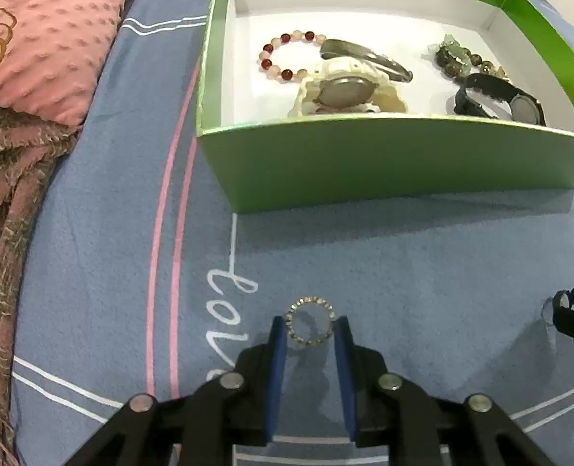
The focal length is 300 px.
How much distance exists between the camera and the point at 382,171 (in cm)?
12.3

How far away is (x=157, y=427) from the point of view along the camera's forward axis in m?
0.06

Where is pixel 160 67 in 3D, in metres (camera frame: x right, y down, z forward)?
(-0.101, -0.130, 0.192)

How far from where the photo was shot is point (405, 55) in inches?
7.42

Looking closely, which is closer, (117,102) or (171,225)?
(171,225)

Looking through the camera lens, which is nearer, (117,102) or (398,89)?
(398,89)

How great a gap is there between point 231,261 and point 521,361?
177 millimetres

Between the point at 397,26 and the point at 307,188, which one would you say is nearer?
the point at 307,188

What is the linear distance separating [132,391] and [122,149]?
146mm

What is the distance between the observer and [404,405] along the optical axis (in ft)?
0.21

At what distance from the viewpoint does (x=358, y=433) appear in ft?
0.20

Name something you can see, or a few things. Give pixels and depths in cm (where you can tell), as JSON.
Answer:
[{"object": "green box", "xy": [406, 164], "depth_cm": 11.8}, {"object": "pink pillow", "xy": [18, 24]}, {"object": "stone-set ring", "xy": [311, 313]}]

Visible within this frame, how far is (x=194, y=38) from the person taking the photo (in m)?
0.20

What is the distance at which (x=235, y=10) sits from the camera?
0.20m

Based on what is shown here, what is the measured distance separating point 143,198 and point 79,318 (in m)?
0.08

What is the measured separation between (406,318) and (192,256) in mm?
112

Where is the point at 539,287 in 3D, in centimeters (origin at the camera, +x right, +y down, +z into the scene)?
(15.8, 3.2, 13.5)

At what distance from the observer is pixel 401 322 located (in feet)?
0.44
